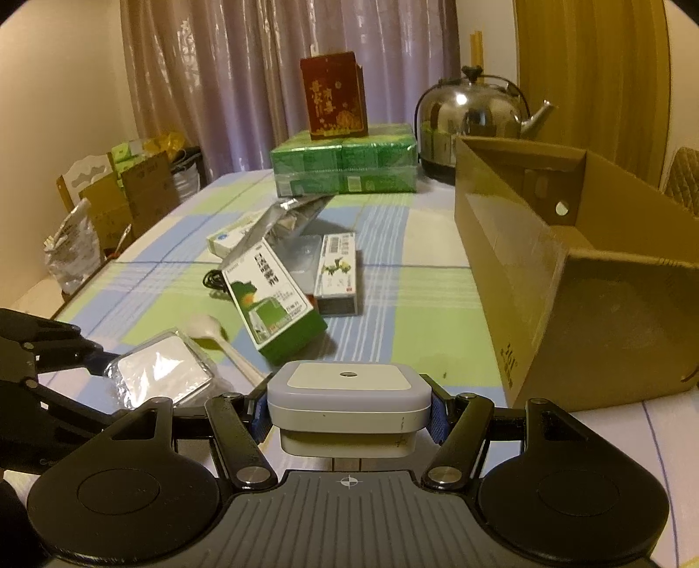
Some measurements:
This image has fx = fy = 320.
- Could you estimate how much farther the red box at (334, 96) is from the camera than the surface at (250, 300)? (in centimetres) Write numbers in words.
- Twenty-four centimetres.
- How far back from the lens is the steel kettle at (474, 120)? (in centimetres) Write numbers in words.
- Fifty-two centimetres.
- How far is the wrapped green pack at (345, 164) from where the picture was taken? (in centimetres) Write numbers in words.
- Fifty-four centimetres.
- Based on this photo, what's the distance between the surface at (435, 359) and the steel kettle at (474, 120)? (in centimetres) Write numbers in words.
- Fifty centimetres.
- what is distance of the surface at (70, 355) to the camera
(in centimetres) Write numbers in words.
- Sixteen centimetres.
